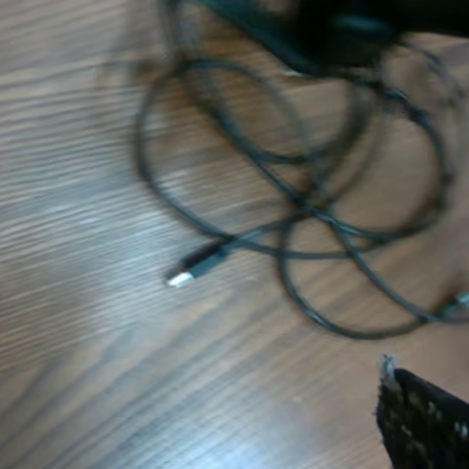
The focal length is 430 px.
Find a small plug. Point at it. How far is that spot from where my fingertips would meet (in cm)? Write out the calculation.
Where the fingertips would meet: at (174, 384), depth ≈ 9.5 cm
Small plug: at (207, 258), depth ≈ 26.5 cm
Ahead = object depth - fingertip depth = 26.5 - 9.5 = 17.0 cm
Right of the fingertips ≈ 1.9 cm
Down from the fingertips ≈ -1.9 cm
Distance = √(ahead² + right² + down²) = √(17.0² + 1.9² + (-1.9)²) = 17.2 cm
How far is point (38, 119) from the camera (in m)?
0.25
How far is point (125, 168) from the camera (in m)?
0.26
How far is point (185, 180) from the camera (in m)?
0.27
